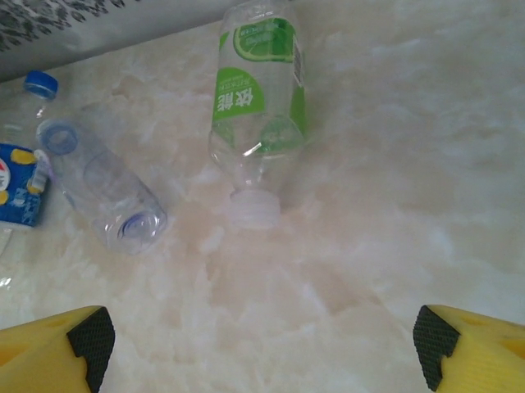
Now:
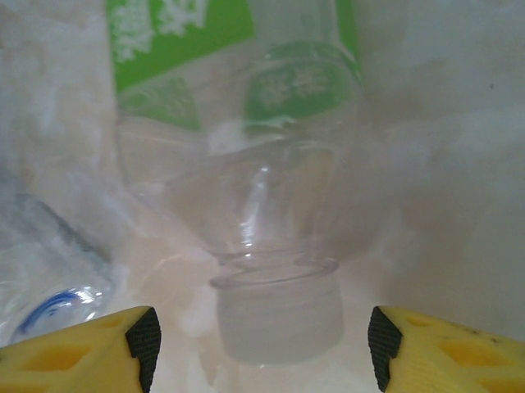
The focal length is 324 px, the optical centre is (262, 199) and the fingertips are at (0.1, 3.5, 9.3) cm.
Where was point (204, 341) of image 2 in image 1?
[211, 255]
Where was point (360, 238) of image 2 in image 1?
[296, 203]
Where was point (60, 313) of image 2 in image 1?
[139, 227]
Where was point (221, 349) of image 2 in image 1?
[219, 258]
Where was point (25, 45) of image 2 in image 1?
[143, 99]
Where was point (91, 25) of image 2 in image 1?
[185, 96]
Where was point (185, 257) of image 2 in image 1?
[210, 211]
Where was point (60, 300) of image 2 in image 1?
[140, 218]
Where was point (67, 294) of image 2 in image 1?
[145, 216]
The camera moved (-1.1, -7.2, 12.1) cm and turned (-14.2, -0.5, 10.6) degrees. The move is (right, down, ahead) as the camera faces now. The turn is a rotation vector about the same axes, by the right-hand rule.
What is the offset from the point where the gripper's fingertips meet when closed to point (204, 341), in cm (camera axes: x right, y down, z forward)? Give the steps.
Same point in image 1: (211, 255)
Lens distortion: small
Without the rotation = (211, 255) rotated by (14.2, 0.5, -10.6) degrees = (218, 183)
Disparity in y = 183 - 341 = -158 px
Pixels from centre = 183 - 199 = -16 px
Depth = (focal length * move down - pixels from centre * move ahead) / disparity = (324 * (-7.2) - (-16) * 12.1) / (-158) = (-2332.8 - (-193.6)) / (-158) = -2139.2 / (-158) = 13.5 cm
Right of the camera = (x - centre x) * depth / focal length = (204 - 262) * 13.5 / 324 = -2.4 cm
Down from the camera = (y - centre y) * depth / focal length = (341 - 199) * 13.5 / 324 = 5.9 cm
From the fingertips = (right, down, depth) - fingertips = (-2.4, 5.9, 13.5) - (0.1, 3.5, 9.3) = (-2.5, 2.4, 4.2) cm
Is that point where the fingertips would close? no
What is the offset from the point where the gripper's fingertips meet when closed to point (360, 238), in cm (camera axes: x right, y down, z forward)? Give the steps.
Same point in image 1: (296, 203)
Lens distortion: small
Without the rotation = (296, 203) rotated by (14.2, 0.5, -10.6) degrees = (293, 115)
Disparity in y = 115 - 238 = -123 px
Pixels from centre = 115 - 199 = -84 px
Depth = (focal length * move down - pixels from centre * move ahead) / disparity = (324 * (-7.2) - (-84) * 12.1) / (-123) = (-2332.8 - (-1016.4)) / (-123) = -1316.4 / (-123) = 10.7 cm
Right of the camera = (x - centre x) * depth / focal length = (360 - 262) * 10.7 / 324 = 3.2 cm
Down from the camera = (y - centre y) * depth / focal length = (238 - 199) * 10.7 / 324 = 1.3 cm
From the fingertips = (right, down, depth) - fingertips = (3.2, 1.3, 10.7) - (0.1, 3.5, 9.3) = (3.1, -2.2, 1.4) cm
Is that point where the fingertips would close? no
